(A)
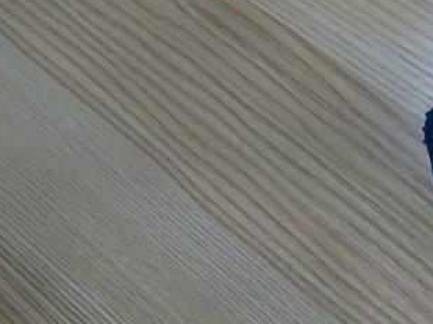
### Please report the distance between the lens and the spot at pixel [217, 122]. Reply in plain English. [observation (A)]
Approximately 22.9 centimetres.

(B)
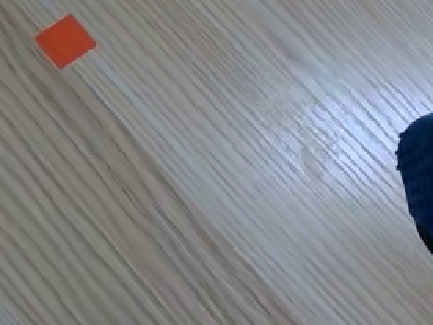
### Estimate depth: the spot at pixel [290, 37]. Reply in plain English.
28.7 centimetres.

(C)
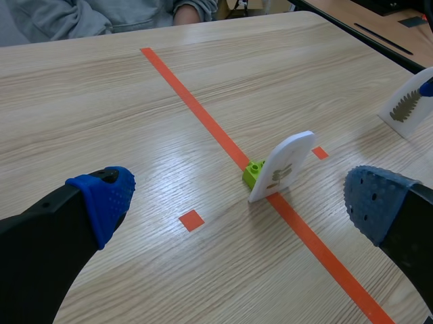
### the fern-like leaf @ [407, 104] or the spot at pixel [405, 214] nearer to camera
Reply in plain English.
The spot at pixel [405, 214].

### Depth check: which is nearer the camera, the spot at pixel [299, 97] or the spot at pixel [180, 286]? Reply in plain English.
That's the spot at pixel [180, 286].

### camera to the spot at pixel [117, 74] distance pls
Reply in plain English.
Its depth is about 40.6 centimetres.

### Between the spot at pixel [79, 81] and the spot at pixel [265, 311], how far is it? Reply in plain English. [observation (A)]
roughly 12.7 centimetres

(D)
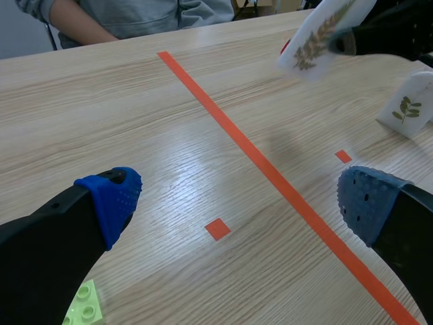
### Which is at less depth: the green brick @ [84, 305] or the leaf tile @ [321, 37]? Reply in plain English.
The green brick, it seems.

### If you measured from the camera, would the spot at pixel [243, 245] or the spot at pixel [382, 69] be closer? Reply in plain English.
Should be the spot at pixel [243, 245].

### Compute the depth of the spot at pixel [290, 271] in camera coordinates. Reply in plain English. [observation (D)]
Roughly 26.0 centimetres.

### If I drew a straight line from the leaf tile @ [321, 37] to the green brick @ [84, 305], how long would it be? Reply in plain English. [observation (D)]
I'd say 33.6 centimetres.

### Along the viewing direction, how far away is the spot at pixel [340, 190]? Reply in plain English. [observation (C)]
Its depth is about 34.2 centimetres.

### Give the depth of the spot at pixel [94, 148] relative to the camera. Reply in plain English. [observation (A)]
Roughly 23.9 centimetres.

